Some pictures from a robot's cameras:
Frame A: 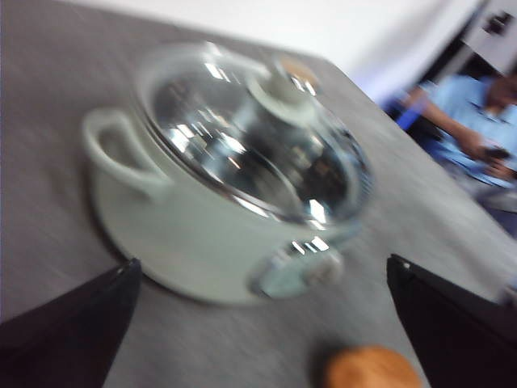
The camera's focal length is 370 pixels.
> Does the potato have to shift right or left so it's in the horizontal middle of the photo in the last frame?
left
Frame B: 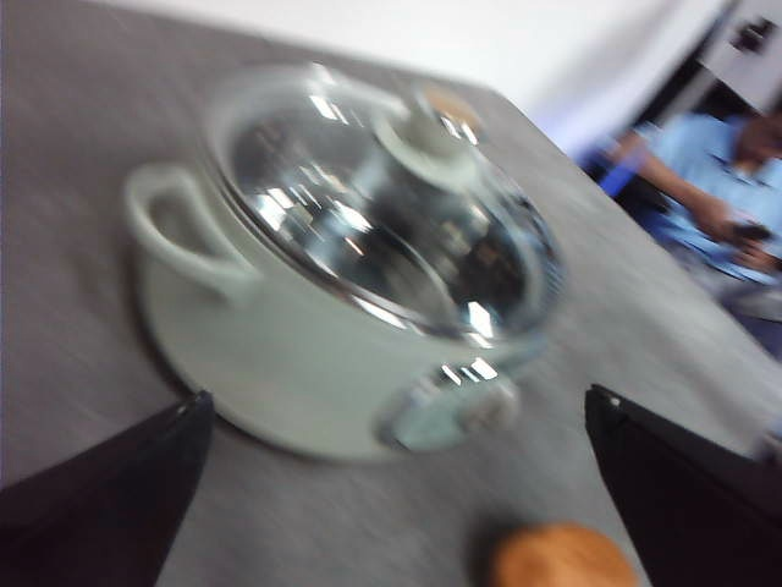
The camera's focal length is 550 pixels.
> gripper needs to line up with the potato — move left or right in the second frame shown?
right
